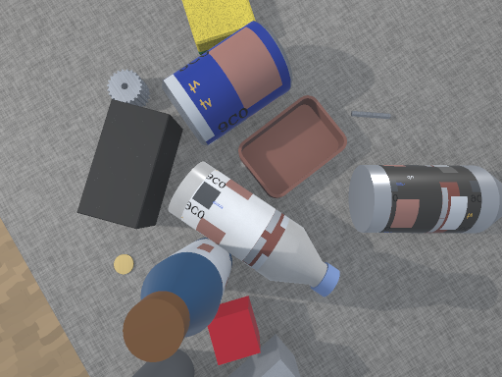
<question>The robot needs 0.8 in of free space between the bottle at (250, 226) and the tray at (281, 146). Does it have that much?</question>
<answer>No.</answer>
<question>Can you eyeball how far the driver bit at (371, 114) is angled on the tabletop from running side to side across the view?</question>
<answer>4°.</answer>
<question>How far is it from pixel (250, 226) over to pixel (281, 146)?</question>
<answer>4.2 in.</answer>
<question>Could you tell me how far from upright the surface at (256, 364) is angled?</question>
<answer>0°.</answer>
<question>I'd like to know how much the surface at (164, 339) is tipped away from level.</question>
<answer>0°.</answer>
